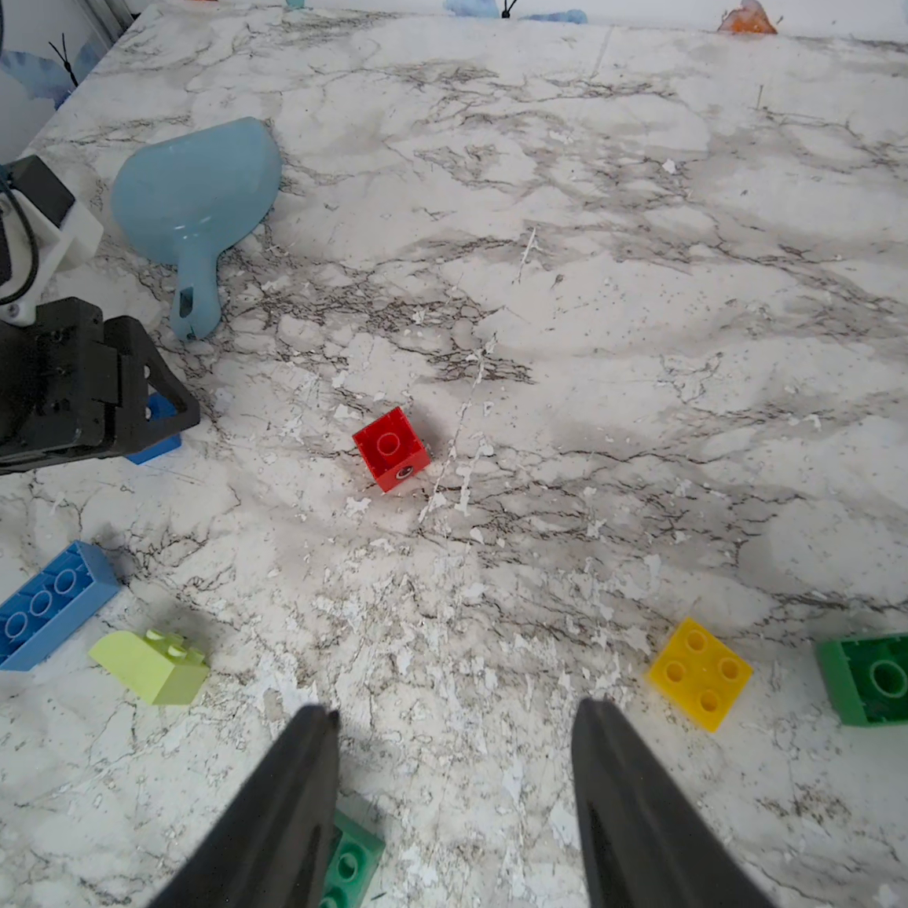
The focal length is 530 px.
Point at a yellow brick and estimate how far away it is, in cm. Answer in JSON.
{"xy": [701, 675], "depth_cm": 22.9}
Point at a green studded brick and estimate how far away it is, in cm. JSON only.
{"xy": [356, 859], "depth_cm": 22.7}
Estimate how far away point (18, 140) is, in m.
0.57
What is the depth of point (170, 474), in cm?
33.9
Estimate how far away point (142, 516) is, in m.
0.33
